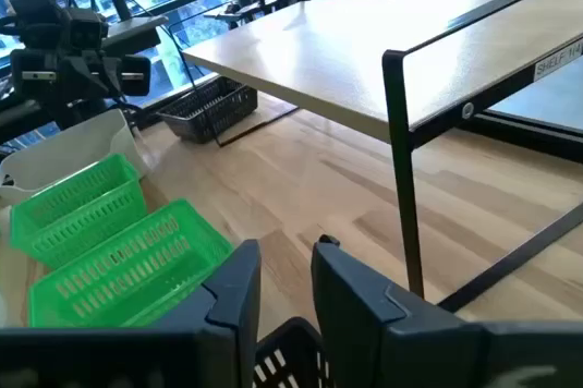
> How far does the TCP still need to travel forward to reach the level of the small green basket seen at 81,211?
260 mm
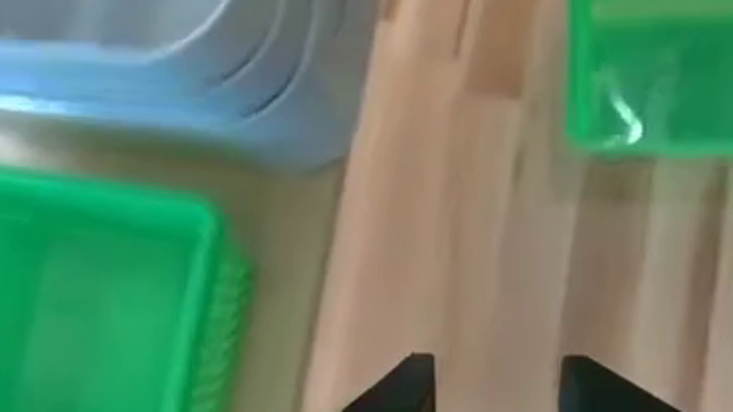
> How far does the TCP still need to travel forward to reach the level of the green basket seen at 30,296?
157 mm
